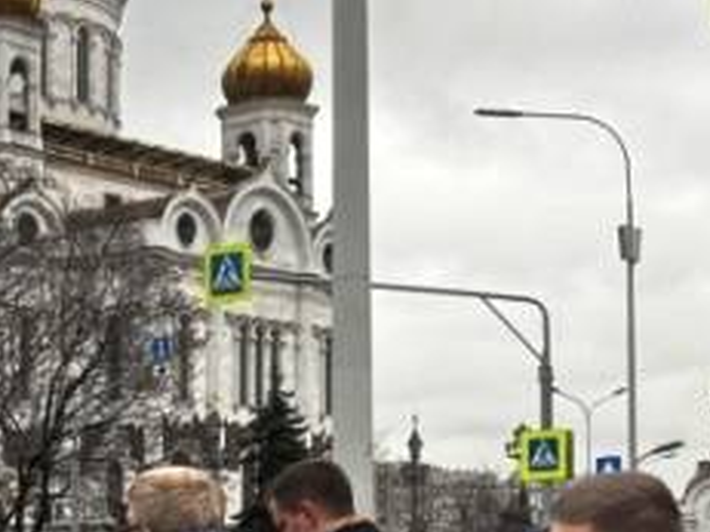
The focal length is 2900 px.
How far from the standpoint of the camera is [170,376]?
2588 inches

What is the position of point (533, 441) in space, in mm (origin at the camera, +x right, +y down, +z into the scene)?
(2810, 2793, 47101)

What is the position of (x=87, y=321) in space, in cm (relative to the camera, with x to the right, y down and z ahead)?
(-520, 109, 5654)

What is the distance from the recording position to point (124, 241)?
6300 centimetres

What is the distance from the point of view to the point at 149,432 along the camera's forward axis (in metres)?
63.5

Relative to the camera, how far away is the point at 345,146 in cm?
1627

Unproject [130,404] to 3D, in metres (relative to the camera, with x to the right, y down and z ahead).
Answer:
(-4.55, 2.82, 59.05)

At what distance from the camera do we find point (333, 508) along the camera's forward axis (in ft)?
24.5

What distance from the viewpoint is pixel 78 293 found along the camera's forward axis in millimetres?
56572

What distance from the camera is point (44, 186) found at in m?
74.1

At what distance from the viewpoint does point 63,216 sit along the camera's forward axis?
232ft

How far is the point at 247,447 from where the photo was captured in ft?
224

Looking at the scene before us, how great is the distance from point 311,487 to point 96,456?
53.3 m
